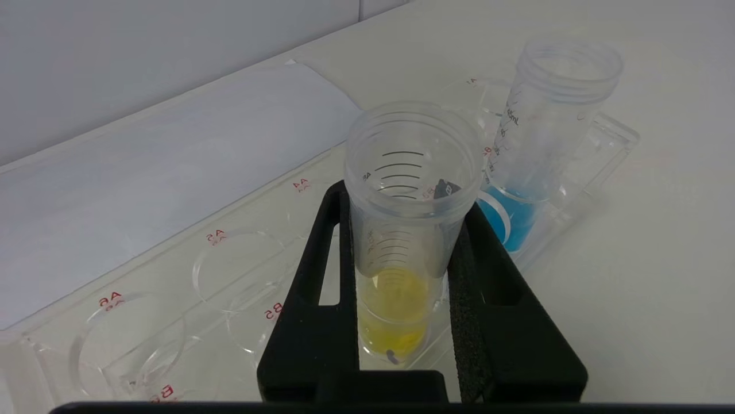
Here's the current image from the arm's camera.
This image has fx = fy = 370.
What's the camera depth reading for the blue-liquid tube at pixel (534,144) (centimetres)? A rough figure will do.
14 centimetres.

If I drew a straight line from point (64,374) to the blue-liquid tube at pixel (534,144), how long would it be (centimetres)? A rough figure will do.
22 centimetres.

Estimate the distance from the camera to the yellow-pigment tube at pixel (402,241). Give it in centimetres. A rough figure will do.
10 centimetres.

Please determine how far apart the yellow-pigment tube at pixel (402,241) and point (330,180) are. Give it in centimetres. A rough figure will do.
15 centimetres.

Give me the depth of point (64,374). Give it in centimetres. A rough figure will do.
16 centimetres.

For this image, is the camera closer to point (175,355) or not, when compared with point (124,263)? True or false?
True.

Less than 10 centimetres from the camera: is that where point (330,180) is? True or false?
False.

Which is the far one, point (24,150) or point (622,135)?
Point (622,135).

